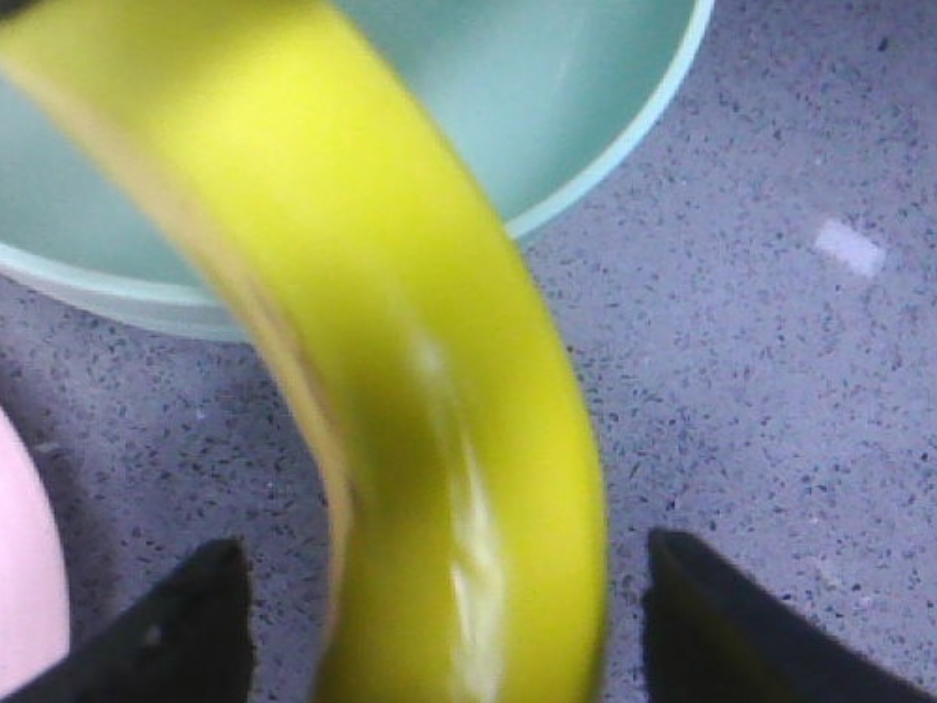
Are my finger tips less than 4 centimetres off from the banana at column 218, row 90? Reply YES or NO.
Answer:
NO
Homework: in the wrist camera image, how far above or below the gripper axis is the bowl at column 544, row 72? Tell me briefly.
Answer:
Around 6.3 centimetres up, I think.
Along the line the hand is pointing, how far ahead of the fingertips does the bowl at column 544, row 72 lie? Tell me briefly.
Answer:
Around 15.5 centimetres forward.
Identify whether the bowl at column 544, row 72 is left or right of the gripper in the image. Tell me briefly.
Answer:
Pretty sure it's right.
